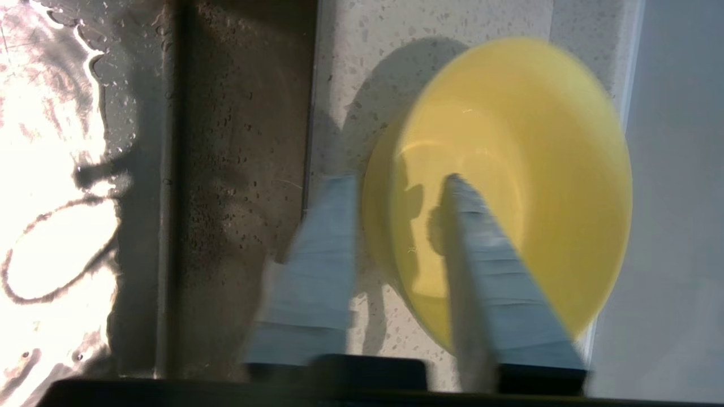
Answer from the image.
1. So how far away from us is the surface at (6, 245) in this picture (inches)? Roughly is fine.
10 in
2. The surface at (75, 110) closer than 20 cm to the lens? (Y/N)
N
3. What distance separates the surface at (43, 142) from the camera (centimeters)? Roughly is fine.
27 cm
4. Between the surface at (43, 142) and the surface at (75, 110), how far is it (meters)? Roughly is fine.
0.03 m
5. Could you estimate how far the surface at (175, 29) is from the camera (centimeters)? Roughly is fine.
30 cm
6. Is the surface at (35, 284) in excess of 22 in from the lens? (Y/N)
N
